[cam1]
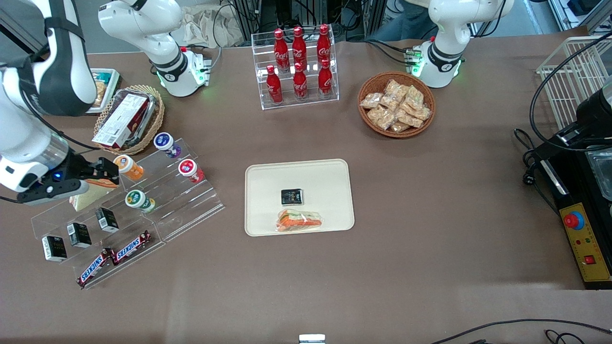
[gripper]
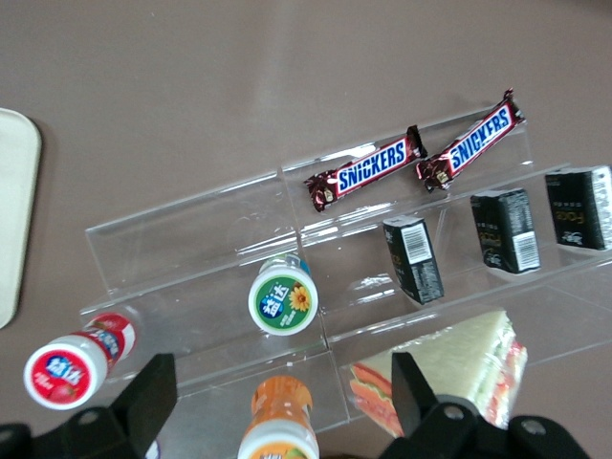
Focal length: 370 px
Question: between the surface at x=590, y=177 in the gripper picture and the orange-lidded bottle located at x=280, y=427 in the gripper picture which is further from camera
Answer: surface at x=590, y=177 in the gripper picture

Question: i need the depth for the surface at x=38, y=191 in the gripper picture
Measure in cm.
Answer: 43.9

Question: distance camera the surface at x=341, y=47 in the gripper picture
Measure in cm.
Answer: 44.1

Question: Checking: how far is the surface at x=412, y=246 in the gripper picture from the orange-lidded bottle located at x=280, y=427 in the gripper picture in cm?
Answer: 17.7

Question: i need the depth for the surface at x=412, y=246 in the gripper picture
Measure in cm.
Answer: 31.9

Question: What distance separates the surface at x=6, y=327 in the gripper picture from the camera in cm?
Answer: 45.1

